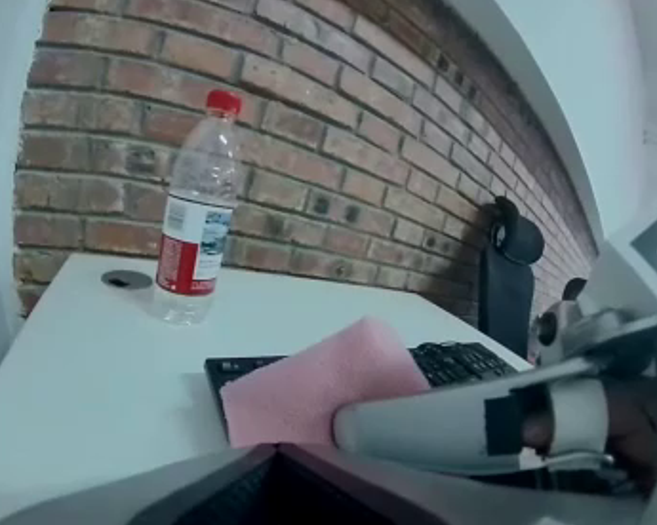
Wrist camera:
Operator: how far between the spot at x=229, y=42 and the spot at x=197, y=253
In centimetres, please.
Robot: about 36.6 cm
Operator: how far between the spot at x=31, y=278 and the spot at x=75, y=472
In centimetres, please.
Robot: about 40.3 cm
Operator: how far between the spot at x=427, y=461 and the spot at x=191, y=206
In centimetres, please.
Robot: about 24.8 cm
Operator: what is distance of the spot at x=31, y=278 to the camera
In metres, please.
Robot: about 0.302 m
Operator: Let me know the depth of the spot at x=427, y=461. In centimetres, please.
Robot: about 9.3 cm
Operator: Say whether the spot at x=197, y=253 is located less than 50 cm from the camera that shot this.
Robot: yes
